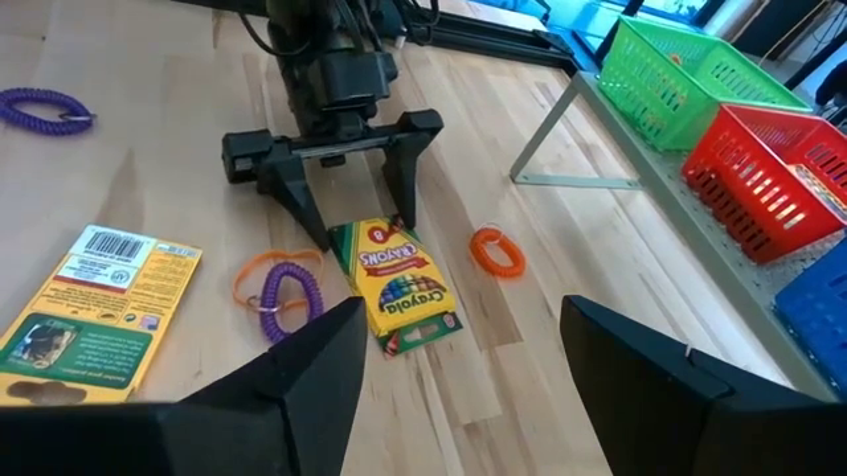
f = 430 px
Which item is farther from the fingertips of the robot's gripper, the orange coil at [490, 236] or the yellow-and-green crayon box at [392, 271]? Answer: orange coil
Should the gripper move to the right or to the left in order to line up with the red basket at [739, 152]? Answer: right
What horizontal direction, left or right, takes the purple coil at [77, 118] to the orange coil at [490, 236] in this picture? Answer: right
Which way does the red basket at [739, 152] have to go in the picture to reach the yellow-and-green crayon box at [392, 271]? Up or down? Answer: down
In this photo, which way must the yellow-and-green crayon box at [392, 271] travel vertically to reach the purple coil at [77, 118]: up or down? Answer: up
